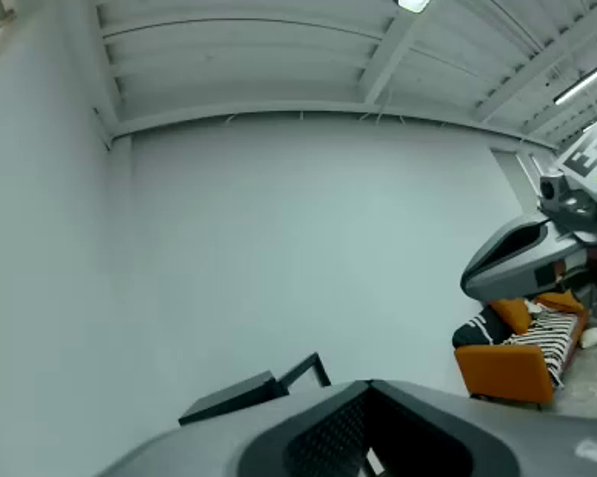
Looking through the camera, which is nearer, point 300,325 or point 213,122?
point 300,325

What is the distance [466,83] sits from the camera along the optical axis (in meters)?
1.976

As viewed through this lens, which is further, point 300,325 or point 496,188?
point 496,188

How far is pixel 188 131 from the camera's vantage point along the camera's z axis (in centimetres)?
163.5

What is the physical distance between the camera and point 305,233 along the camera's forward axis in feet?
4.903

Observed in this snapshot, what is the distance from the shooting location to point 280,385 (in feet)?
2.358

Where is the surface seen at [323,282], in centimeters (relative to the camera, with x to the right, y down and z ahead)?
(14.9, 26.5, 138.7)

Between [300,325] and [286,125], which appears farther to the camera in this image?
[286,125]

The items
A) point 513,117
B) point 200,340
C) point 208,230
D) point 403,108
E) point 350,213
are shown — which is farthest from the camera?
point 513,117

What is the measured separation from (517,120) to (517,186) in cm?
130.0

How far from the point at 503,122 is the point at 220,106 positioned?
4.146 meters

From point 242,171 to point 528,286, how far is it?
5.372 feet

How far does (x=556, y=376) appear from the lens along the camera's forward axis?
2.144 ft

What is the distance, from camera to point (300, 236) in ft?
4.857

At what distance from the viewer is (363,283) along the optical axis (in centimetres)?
143.1

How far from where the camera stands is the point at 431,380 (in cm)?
123.1

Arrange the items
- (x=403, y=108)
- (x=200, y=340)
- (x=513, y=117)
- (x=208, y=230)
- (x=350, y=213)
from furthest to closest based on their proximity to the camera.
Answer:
(x=513, y=117), (x=403, y=108), (x=350, y=213), (x=208, y=230), (x=200, y=340)

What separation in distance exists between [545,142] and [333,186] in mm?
5895

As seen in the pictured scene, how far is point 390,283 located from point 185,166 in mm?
1569

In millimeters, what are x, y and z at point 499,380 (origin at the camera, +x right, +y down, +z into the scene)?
(1258, 911, 953)

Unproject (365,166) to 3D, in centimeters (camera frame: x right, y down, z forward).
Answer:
(52.2, -59.5, 182.3)

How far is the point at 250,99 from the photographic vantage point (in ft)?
5.256

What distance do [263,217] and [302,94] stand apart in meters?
1.037
